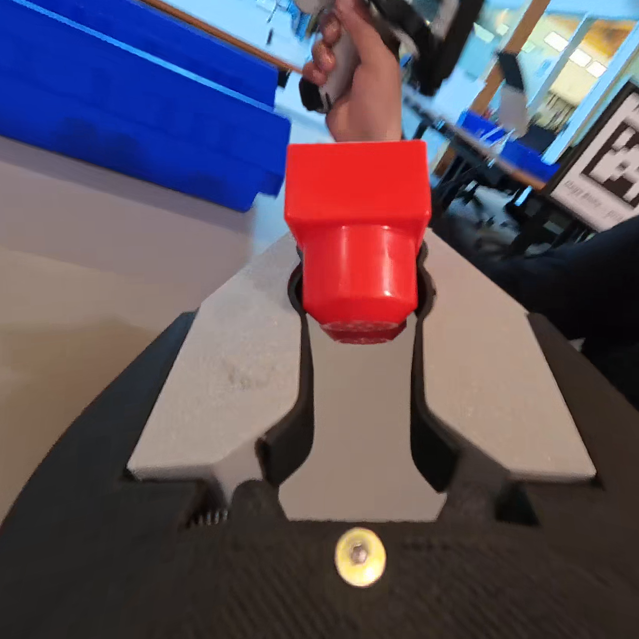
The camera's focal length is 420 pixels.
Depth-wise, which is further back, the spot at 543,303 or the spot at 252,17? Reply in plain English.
It would be the spot at 252,17.
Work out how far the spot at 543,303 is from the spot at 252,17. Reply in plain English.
approx 2.415 meters
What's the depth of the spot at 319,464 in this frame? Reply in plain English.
It's 0.227 meters away.
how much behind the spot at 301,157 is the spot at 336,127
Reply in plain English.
0.273 meters farther.
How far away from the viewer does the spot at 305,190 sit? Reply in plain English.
Depth: 0.088 meters.
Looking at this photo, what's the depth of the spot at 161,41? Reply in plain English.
I'd say 0.443 meters.
